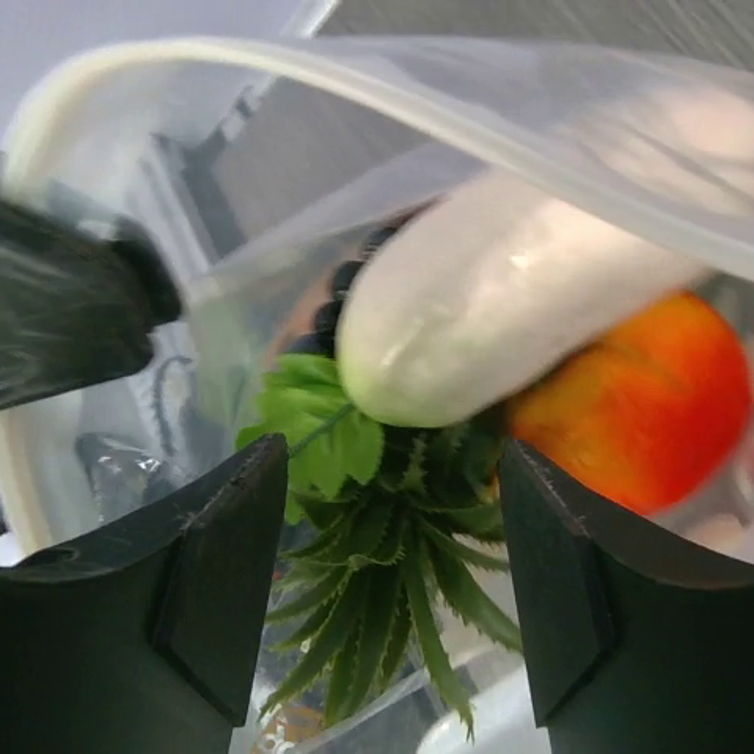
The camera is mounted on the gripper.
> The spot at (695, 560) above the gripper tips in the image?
No.
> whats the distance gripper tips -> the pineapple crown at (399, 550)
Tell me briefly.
About 1.6 in.
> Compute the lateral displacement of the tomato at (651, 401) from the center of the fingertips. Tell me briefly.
Roughly 2.8 in right for the tomato at (651, 401).
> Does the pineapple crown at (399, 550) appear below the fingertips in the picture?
Yes.
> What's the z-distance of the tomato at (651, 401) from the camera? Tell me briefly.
Depth: 6.6 in.
